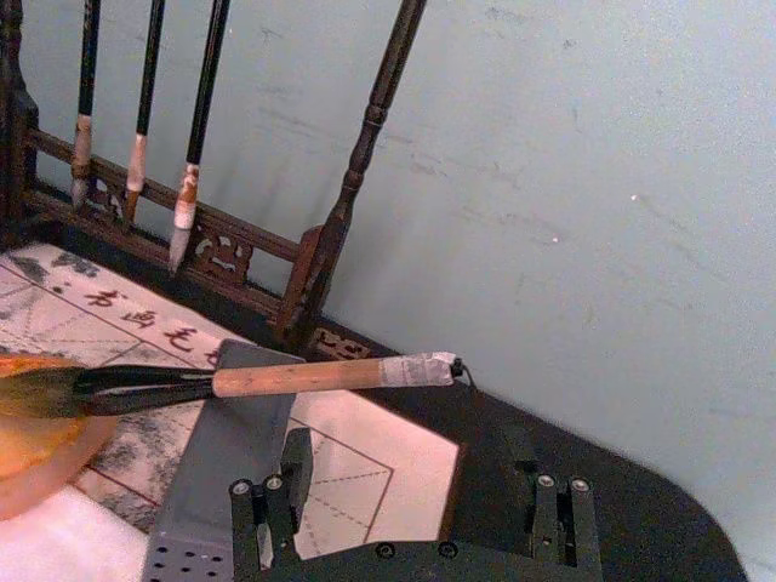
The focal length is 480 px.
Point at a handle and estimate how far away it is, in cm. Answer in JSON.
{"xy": [421, 369], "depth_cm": 20.8}
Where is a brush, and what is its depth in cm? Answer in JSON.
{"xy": [46, 391], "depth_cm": 21.9}
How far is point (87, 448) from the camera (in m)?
0.246
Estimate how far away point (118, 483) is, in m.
0.247
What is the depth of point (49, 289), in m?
0.359
